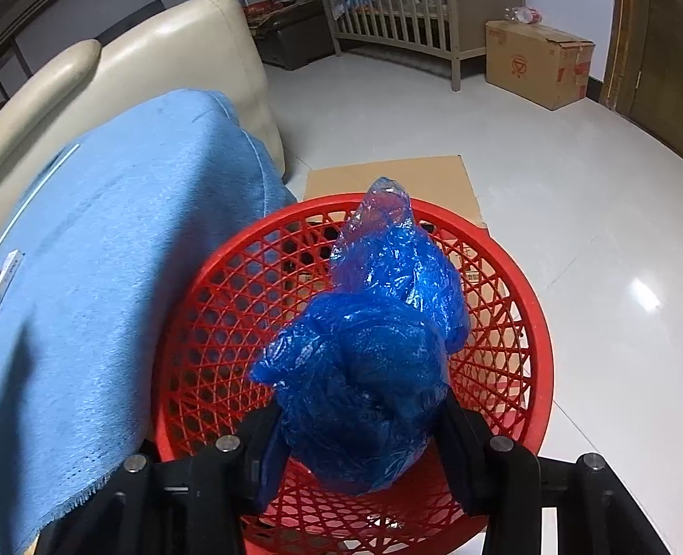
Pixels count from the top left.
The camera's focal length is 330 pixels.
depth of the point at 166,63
22.8 inches.
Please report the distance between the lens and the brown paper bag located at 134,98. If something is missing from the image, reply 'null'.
null
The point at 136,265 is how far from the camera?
7.3 inches.
